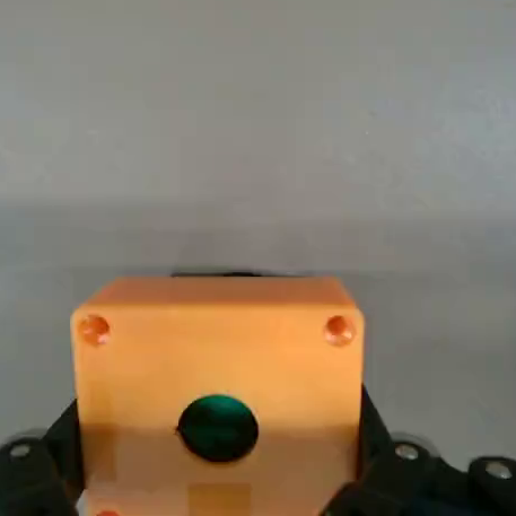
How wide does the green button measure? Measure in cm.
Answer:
2.3 cm
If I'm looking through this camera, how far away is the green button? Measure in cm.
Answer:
12.1 cm
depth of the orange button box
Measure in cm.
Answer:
11.8 cm
